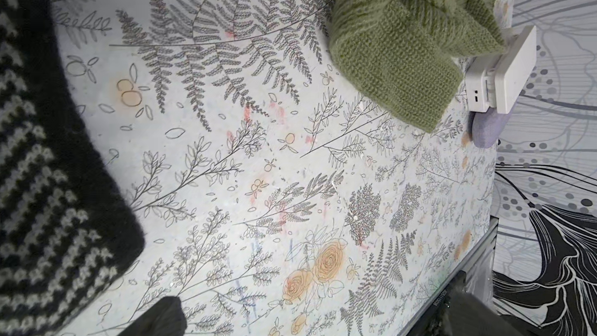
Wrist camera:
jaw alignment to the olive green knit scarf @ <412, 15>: 9.1 cm to the right; 7.5 cm up
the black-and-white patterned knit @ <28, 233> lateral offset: 10.2 cm to the left
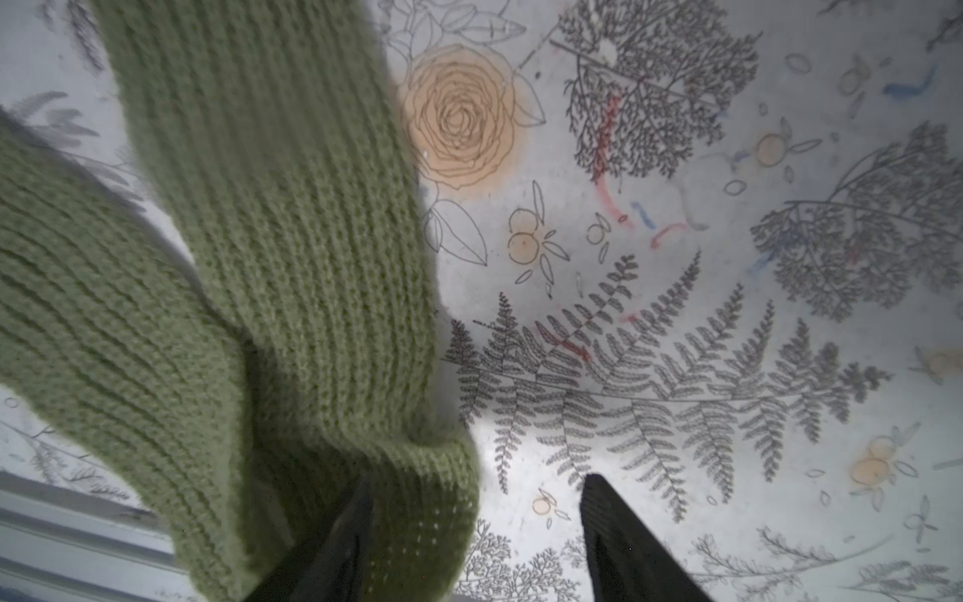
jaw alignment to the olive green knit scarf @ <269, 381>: 7.6 cm to the left; 0.9 cm up
